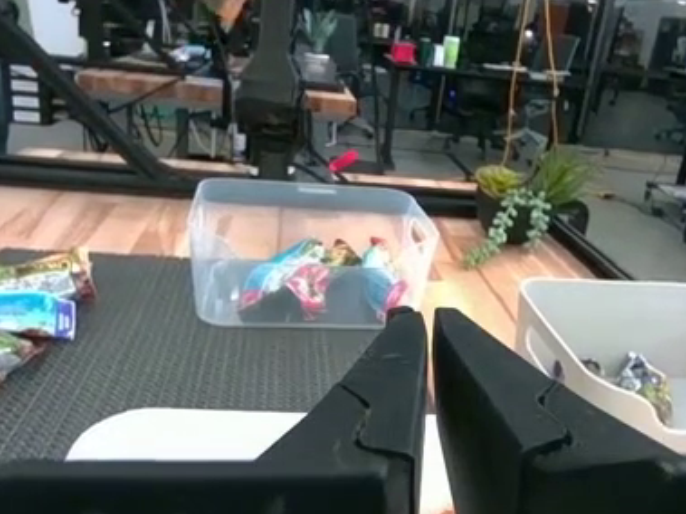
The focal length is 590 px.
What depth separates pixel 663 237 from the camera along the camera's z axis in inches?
131.00

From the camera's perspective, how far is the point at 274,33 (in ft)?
2.20

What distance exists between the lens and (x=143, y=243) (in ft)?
1.99

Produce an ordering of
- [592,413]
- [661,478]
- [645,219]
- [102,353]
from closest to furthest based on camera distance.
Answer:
1. [661,478]
2. [592,413]
3. [102,353]
4. [645,219]

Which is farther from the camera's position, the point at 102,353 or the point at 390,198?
the point at 390,198

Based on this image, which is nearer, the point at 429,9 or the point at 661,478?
the point at 661,478

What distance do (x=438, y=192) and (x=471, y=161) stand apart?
11.954 ft

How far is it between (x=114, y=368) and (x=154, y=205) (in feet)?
1.13

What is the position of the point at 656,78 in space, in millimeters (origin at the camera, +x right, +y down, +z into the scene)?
(2315, -1318, 4148)

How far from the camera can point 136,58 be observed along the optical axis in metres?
1.99

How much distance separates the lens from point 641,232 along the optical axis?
11.166 ft

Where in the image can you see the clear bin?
[306, 252]

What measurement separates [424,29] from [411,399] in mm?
4327

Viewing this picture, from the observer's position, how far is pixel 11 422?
34.9 cm

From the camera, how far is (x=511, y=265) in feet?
2.11

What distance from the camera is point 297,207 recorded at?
0.57m

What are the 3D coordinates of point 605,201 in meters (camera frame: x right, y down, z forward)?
(1.834, -0.386, 3.981)

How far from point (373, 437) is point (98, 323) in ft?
1.44
